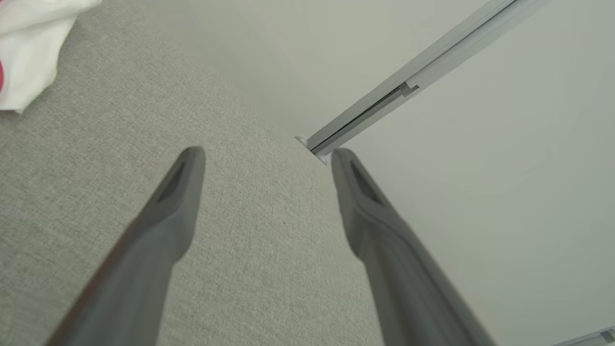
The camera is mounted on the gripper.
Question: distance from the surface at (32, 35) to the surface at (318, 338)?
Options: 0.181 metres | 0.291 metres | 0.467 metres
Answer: 0.291 metres

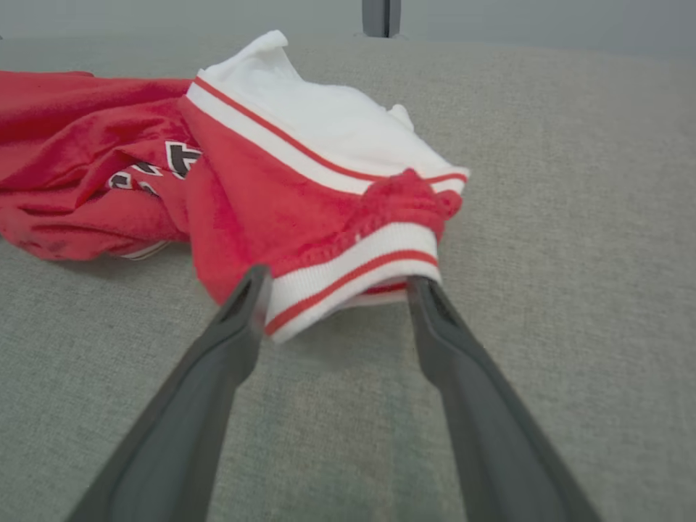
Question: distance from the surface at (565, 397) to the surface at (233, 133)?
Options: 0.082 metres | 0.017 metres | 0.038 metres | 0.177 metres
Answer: 0.177 metres

